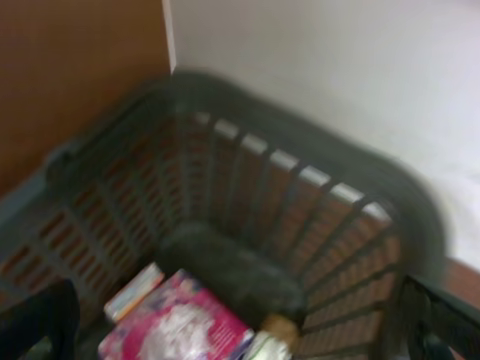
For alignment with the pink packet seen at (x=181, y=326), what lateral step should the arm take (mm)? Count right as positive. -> -69
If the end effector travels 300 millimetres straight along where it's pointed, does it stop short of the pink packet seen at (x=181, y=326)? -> No.
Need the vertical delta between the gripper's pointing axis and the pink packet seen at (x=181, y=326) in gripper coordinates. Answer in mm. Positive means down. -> +242
